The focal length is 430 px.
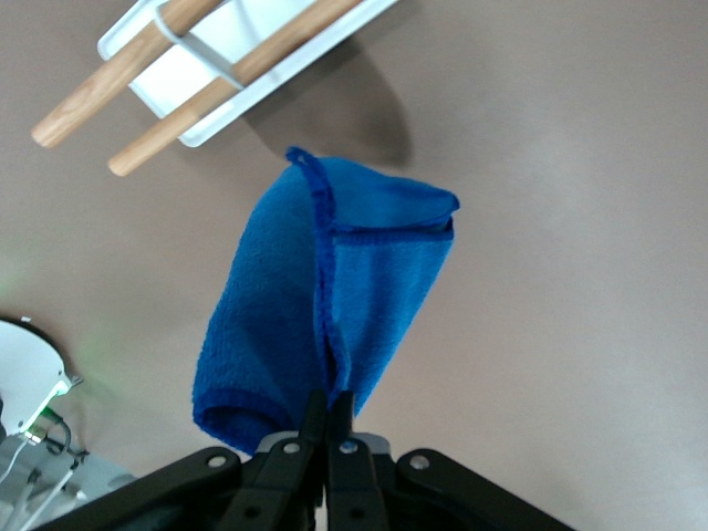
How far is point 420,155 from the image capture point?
1.324 feet

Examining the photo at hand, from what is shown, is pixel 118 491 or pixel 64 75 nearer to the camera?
pixel 118 491

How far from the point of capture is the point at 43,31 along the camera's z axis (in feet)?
1.126

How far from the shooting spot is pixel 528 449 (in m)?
0.744

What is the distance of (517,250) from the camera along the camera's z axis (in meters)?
0.471

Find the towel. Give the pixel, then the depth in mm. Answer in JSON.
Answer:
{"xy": [322, 300], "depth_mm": 203}

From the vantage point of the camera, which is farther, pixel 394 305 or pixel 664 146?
pixel 664 146

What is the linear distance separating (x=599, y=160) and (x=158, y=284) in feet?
1.630

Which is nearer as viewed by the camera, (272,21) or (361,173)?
(361,173)

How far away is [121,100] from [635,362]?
2.266ft

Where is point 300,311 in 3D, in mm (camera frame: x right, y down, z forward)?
(-28, 20, 207)

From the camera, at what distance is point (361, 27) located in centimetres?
33.6

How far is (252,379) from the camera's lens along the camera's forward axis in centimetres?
17.1

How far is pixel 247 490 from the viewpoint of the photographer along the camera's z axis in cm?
9.5

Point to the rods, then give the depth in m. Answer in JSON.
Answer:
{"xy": [101, 99], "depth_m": 0.251}

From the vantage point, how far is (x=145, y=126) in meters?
0.391

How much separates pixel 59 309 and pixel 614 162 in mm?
661

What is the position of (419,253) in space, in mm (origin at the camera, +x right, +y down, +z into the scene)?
(35, -9, 239)

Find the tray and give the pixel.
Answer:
[200, 72]

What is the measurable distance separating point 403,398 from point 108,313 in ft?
1.403
